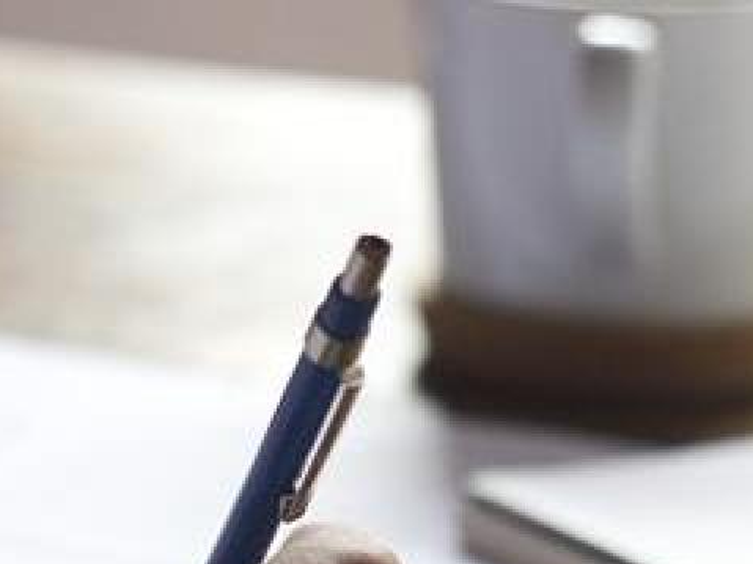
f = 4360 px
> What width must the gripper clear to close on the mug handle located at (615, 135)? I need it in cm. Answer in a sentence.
The estimated width of the mug handle located at (615, 135) is 2 cm.
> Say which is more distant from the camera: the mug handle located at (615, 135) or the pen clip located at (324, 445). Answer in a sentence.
Of the mug handle located at (615, 135) and the pen clip located at (324, 445), the more remote from the camera is the mug handle.
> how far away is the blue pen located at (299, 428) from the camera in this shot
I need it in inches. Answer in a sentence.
Measured from the camera, the blue pen located at (299, 428) is 32 in away.
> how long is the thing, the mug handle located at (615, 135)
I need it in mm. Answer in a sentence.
The longest measurement of the mug handle located at (615, 135) is around 65 mm.
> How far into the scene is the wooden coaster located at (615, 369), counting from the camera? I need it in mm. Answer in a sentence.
From the viewpoint of this photo, the wooden coaster located at (615, 369) is 1165 mm away.
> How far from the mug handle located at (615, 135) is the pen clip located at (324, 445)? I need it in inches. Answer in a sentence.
Taking depth into account, the pen clip located at (324, 445) and the mug handle located at (615, 135) are 13 in apart.
